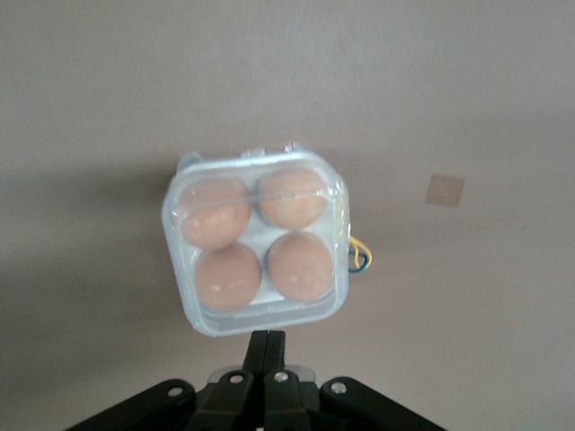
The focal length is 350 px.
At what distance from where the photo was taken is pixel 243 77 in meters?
0.22

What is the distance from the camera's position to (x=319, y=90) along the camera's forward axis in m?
0.23

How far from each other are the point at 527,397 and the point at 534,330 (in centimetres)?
7.8

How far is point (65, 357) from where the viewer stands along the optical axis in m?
0.26

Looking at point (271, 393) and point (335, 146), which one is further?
point (335, 146)

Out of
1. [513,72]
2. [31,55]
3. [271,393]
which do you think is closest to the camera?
[271,393]

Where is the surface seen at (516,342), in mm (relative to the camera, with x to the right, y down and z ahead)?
(213, 116, 325)

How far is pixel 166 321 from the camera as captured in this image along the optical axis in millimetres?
262

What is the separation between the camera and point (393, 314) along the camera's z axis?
29.4 centimetres

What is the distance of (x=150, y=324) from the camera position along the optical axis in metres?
0.26

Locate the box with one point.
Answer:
[256, 242]

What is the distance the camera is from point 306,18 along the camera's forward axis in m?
0.22

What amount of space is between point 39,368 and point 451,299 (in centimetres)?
33.1

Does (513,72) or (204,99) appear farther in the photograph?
(513,72)

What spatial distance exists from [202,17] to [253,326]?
0.645 ft

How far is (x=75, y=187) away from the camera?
0.23m

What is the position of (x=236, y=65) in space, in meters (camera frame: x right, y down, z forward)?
(-0.034, -0.099, 0.222)

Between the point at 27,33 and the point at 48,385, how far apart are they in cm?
24.2
